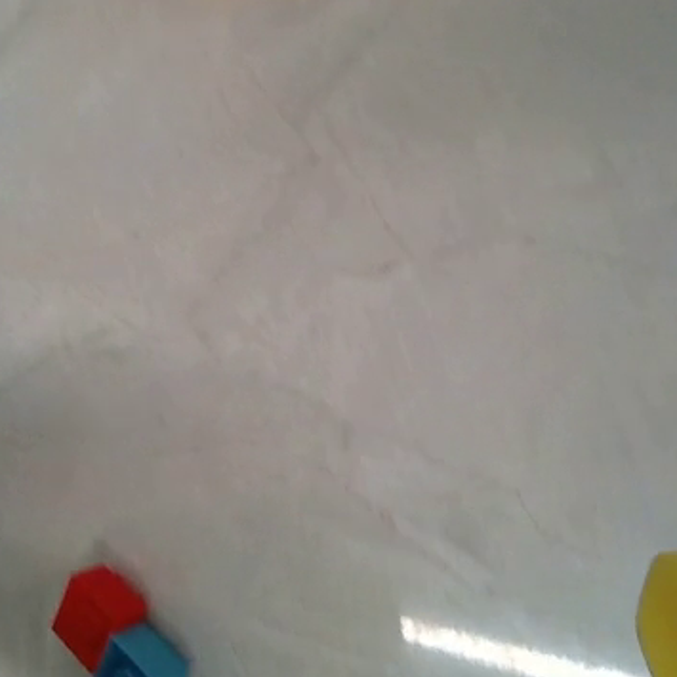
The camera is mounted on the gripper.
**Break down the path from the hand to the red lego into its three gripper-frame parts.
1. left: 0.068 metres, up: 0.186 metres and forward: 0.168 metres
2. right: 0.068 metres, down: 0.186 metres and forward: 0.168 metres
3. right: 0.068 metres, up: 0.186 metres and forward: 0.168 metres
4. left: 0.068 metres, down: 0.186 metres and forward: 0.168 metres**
4.

